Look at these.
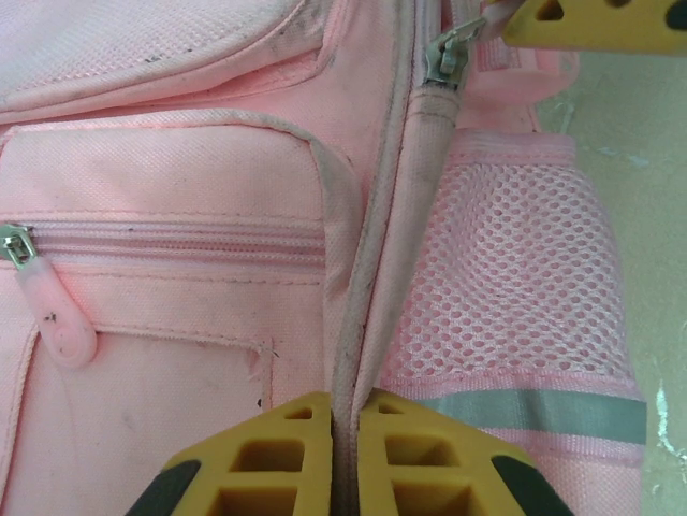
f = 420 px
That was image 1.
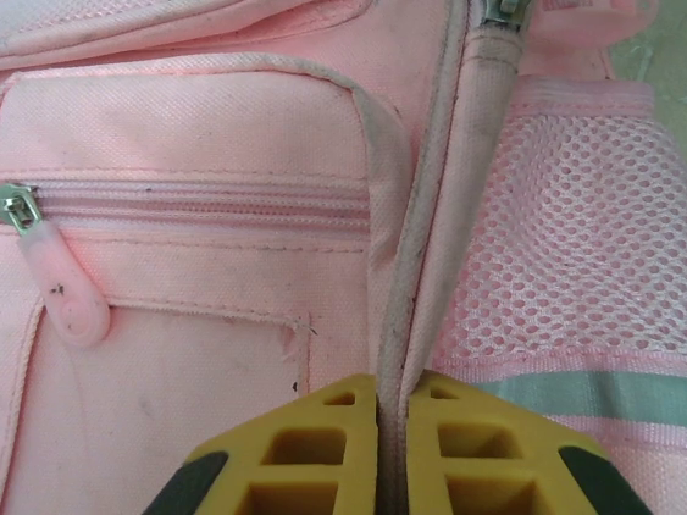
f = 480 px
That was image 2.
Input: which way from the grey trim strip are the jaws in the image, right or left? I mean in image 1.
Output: Left.
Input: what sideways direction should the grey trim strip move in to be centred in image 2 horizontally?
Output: Left.
